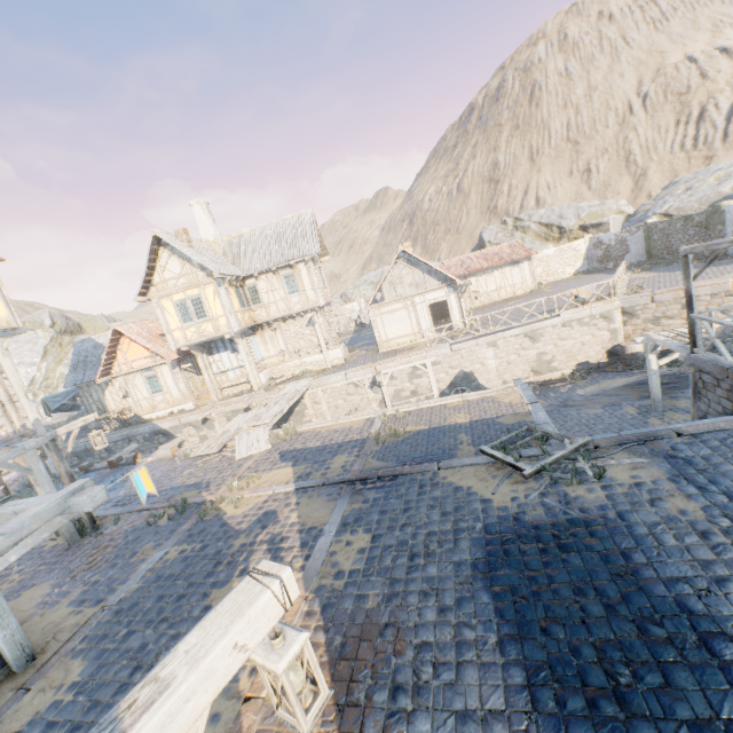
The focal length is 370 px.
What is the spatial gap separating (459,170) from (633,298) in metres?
71.5

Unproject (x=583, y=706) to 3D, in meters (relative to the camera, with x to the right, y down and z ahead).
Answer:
(2.08, 3.26, 3.52)

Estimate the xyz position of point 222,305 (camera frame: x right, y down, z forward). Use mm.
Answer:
(-7942, -3386, 20250)

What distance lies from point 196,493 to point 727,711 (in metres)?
11.2

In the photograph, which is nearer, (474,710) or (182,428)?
(474,710)

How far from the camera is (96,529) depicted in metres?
10.2

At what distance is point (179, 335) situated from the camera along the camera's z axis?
2080 cm

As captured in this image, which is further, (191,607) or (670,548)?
(191,607)

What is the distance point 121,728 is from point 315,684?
1.38m

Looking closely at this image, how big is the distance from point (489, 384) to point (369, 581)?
54.3 ft

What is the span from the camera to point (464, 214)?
68.8 m

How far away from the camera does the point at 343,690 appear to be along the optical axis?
4.28 meters

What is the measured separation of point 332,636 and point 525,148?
79368 mm

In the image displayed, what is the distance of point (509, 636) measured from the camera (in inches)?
171

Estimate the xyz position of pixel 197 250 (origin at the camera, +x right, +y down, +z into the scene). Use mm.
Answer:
(-9665, -6651, 20969)

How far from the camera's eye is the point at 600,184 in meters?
51.7

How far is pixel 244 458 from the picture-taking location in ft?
40.7

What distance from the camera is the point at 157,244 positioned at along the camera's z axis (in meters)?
19.4

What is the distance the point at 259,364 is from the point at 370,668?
20.8m

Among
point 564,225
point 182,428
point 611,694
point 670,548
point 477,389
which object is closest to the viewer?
point 611,694

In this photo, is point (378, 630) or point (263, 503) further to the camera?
point (263, 503)

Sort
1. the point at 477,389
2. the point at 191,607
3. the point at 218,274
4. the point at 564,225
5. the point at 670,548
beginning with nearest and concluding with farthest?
the point at 670,548 < the point at 191,607 < the point at 218,274 < the point at 477,389 < the point at 564,225

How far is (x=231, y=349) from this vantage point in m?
23.1
